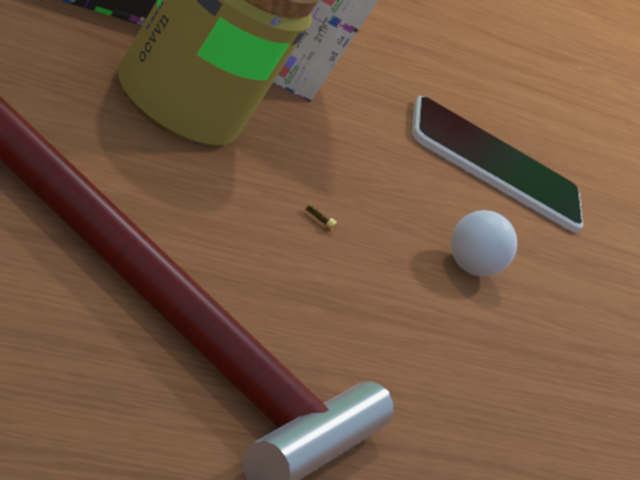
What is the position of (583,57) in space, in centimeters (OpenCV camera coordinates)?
(23.9, -16.6, 163.6)

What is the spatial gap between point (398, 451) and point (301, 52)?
1.177 feet

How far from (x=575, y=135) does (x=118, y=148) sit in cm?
53.3

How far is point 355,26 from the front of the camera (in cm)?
121.3

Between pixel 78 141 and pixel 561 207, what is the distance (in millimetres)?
426

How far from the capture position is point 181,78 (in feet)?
3.527

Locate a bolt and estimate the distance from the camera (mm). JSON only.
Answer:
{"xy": [321, 217], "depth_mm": 1112}

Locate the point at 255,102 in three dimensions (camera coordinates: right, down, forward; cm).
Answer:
(-4.0, -8.4, 110.4)

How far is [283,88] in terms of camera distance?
1.239 metres

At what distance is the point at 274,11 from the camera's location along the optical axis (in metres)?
1.056

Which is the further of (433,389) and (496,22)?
(496,22)

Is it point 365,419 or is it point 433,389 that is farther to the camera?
point 433,389

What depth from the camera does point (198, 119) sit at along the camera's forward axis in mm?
1088

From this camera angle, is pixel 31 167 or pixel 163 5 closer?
pixel 31 167

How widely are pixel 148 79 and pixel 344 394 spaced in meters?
0.260

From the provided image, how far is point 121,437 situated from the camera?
0.845m

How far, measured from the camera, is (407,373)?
3.387 ft

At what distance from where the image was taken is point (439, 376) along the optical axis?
104.9 centimetres
